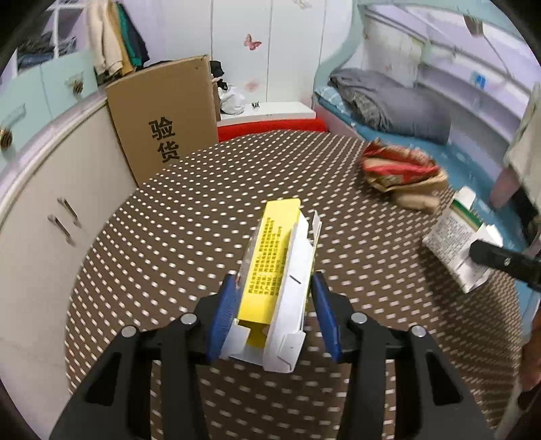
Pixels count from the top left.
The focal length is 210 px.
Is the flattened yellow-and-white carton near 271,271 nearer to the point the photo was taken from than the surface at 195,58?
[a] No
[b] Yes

[b] Yes

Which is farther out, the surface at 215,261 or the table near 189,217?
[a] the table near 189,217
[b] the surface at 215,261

[a] the table near 189,217

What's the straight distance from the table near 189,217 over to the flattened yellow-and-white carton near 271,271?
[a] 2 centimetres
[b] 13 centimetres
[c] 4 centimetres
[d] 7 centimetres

[b] 13 centimetres

